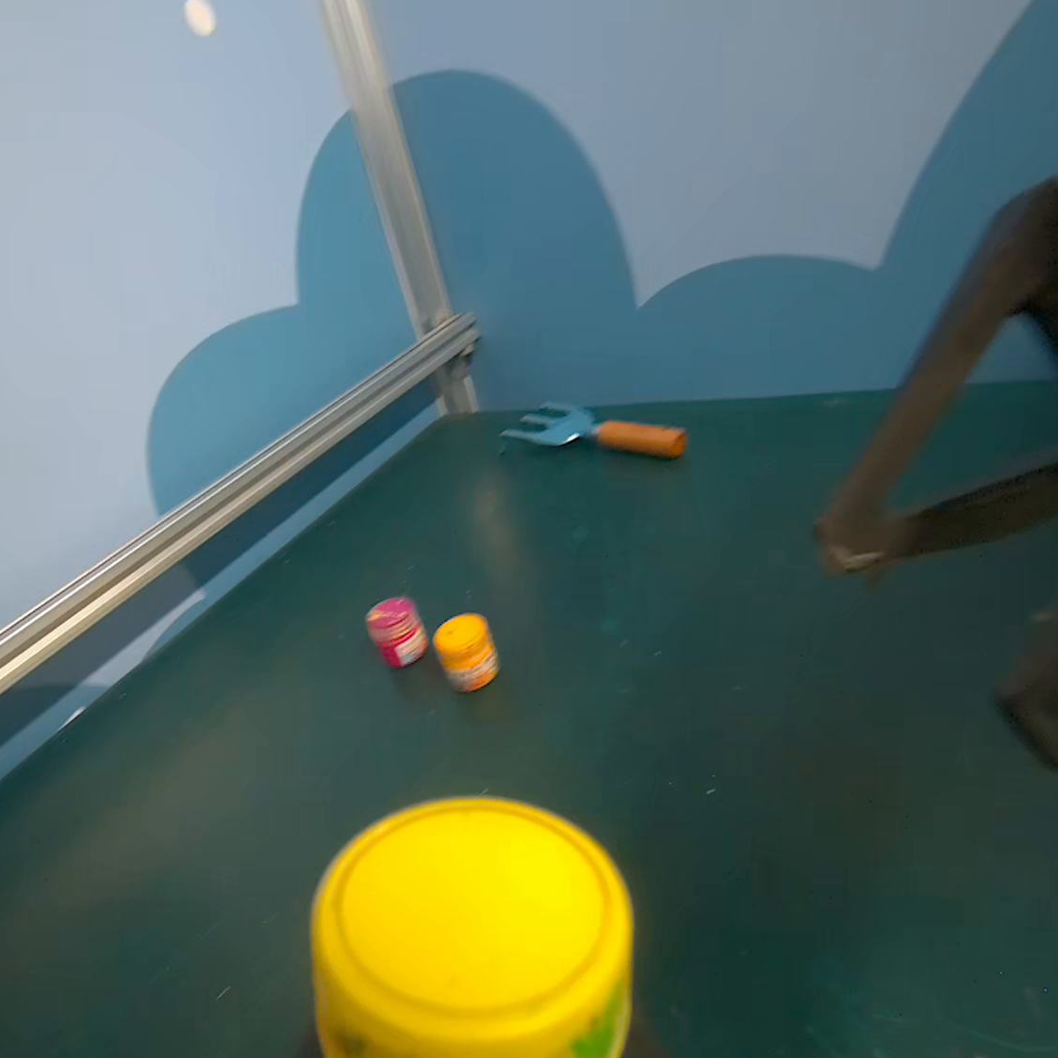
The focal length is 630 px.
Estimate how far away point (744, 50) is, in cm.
46.7
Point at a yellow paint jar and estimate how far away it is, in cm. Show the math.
Pixel: (471, 908)
Endpoints: (313, 960), (630, 960)
Span in pixels = 630 - 313 = 317 px
Real span ≈ 3.2 cm
Depth = focal length × real span / span in pixels = 630 × 3.2 / 317 = 6.4 cm
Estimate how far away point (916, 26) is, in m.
0.413
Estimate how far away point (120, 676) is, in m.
0.524
